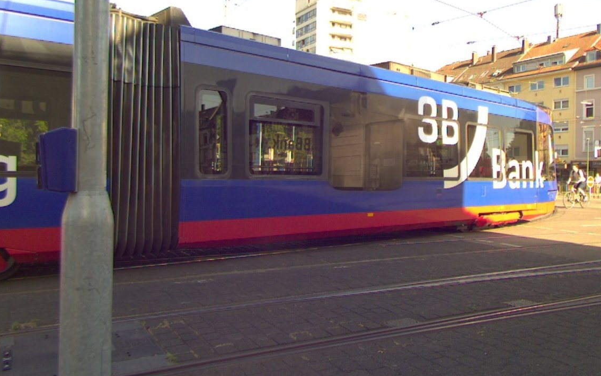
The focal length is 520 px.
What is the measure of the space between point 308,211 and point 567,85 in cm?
6439

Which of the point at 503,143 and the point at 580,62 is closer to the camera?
the point at 503,143

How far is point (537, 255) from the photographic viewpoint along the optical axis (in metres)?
8.43

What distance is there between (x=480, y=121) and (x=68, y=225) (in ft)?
30.0

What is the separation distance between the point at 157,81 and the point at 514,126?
952 cm

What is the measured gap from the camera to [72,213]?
6.36 meters

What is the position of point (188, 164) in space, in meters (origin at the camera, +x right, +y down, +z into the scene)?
(-1.56, -0.33, 7.36)

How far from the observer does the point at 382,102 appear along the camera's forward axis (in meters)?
9.92

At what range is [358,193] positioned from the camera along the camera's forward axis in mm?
9423

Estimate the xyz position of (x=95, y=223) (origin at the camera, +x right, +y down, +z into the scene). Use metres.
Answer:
(-2.52, 0.41, 6.52)

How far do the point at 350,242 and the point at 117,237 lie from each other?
4418mm

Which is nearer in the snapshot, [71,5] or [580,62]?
[71,5]

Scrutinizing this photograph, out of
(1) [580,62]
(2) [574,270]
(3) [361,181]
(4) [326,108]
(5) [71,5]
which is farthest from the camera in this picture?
(1) [580,62]

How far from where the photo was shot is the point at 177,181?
7.34 metres

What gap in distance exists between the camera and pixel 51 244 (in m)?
6.28

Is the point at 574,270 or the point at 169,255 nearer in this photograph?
the point at 574,270

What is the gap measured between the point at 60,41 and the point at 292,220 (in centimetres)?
416

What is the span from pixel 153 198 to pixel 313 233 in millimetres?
2894

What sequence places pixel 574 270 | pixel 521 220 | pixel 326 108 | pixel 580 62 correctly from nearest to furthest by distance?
pixel 574 270, pixel 326 108, pixel 521 220, pixel 580 62

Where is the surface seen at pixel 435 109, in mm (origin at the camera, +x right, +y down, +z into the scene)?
(2891, -1612, 11034)

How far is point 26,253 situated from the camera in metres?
6.16

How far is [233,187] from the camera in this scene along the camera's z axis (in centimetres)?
771

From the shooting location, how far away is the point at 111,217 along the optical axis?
666 cm
